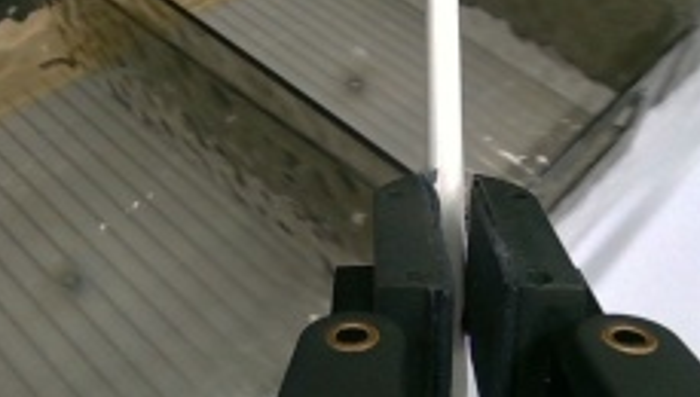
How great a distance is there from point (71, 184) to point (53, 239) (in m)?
0.030

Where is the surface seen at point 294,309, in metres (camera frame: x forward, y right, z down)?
(0.272, -0.022, 0.045)

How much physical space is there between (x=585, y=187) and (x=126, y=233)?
20.8cm

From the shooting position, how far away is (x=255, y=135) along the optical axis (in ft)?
0.844

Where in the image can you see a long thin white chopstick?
(444, 7)

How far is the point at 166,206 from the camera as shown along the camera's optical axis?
30.4 cm

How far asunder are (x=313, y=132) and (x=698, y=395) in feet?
0.643

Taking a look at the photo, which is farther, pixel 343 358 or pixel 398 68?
pixel 398 68

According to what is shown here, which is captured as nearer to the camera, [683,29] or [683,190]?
[683,29]

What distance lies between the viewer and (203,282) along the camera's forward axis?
28.0 centimetres

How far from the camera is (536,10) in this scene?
341mm

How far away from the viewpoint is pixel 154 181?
1.021 ft

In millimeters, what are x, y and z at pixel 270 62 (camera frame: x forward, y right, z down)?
(365, -43, -74)

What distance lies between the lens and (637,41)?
0.311 m

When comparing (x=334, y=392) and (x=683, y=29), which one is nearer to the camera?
(x=334, y=392)

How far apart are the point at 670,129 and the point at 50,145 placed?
312 millimetres

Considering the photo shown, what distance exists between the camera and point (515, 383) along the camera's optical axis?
77 millimetres

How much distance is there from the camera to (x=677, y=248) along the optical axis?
29.3 cm
